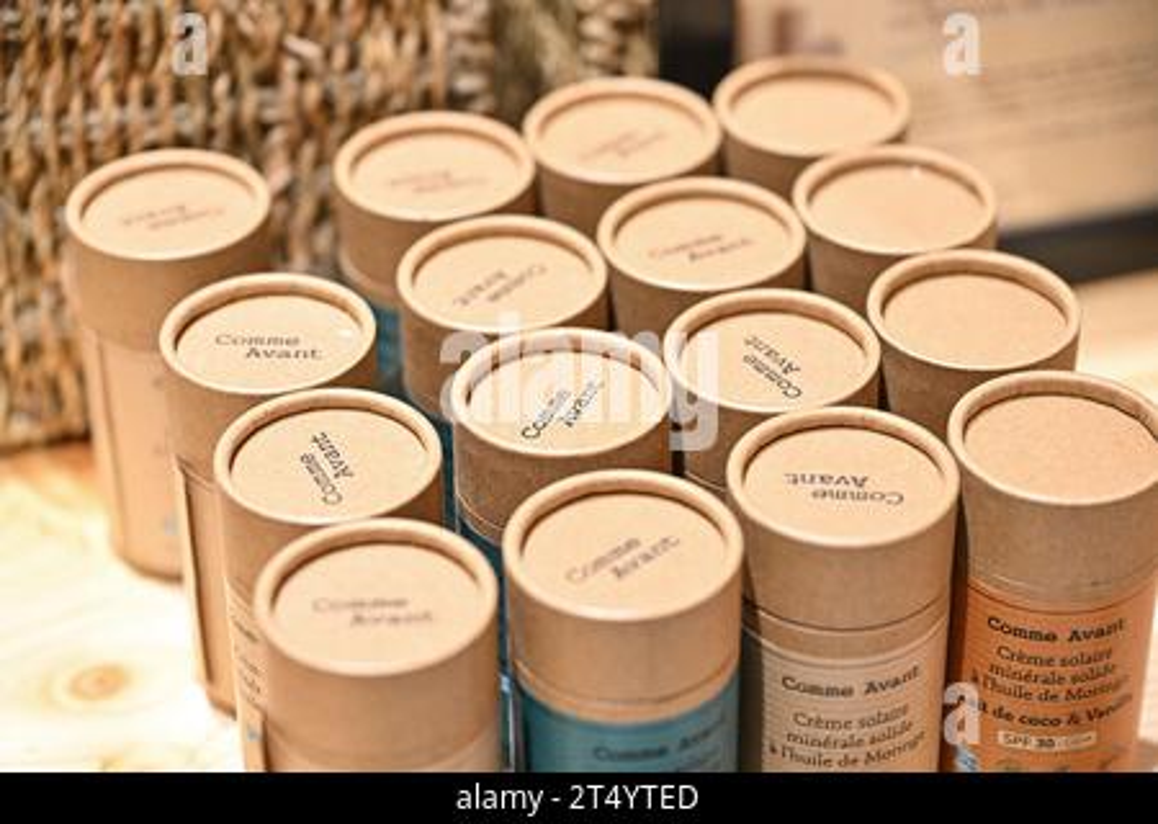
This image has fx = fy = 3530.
### camera to the tube lid at pixel (379, 645) distance pls
60.4cm

### How long do you think the cylindrical packaging container at pixel (235, 379) is?
8.2cm

### Please give distance of the round cardboard lid at pixel (624, 588) from the tube lid at pixel (379, 645).
4.5cm

### Width of the round cardboard lid at pixel (624, 588) please.
4.2cm

### the tube lid at pixel (379, 645) how wide
4.3cm

